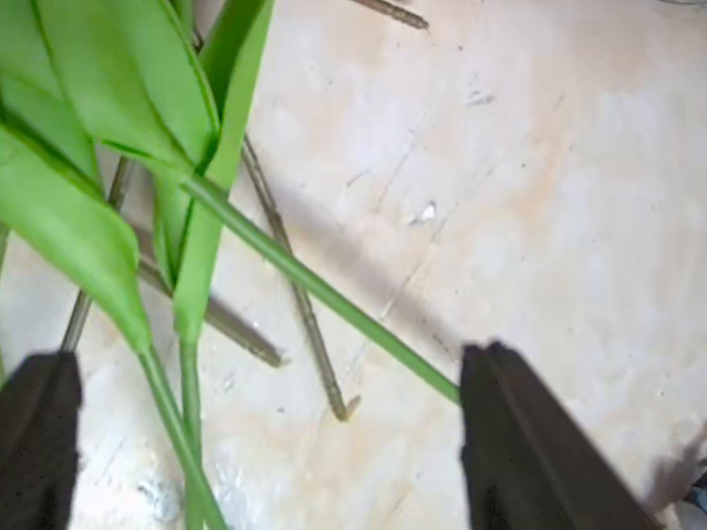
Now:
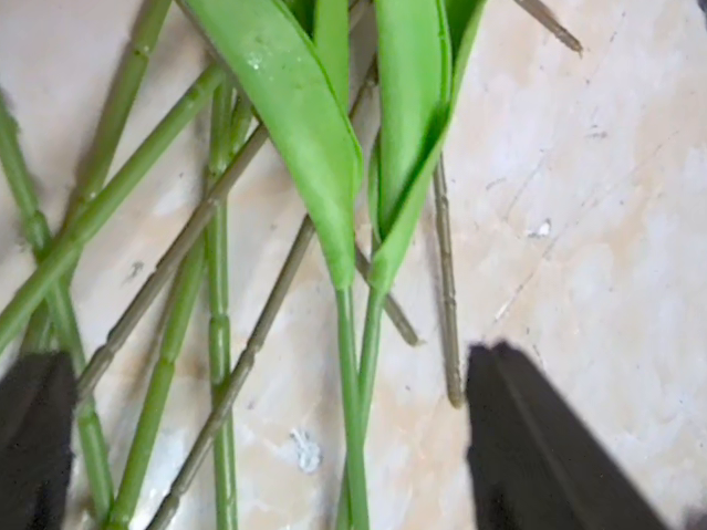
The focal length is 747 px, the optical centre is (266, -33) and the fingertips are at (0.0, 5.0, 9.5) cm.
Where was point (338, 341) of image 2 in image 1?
[153, 391]
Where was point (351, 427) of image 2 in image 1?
[189, 471]
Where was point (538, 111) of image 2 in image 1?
[400, 91]
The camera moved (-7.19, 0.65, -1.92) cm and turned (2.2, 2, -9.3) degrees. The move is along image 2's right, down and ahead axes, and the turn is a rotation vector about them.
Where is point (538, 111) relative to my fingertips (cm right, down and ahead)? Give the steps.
Same point in image 1: (400, 91)
Lens distortion: small
With the camera's turn undone = (400, 91) rotated by (-2.2, -2, 9.3) degrees = (350, 138)
Shift in x = 350 − 538 = -188 px
Pixels from centre = 350 − 266 = 84 px
Depth = (focal length × move right − pixels from centre × move ahead) ÷ shift = (747 × (-7.19) − 84 × (-1.92)) ÷ (-188) = (-5370.93 − (-161.28)) ÷ (-188) = -5209.65 ÷ (-188) = 27.7 cm
Right of the camera ≈ 10.0 cm
Down from the camera ≈ 5.0 cm
Offset = (right, down, depth) − fingertips = (10.0, 5.0, 27.7) − (0.0, 5.0, 9.5) = (10.0, 0.0, 18.2) cm
Between the fingers? no
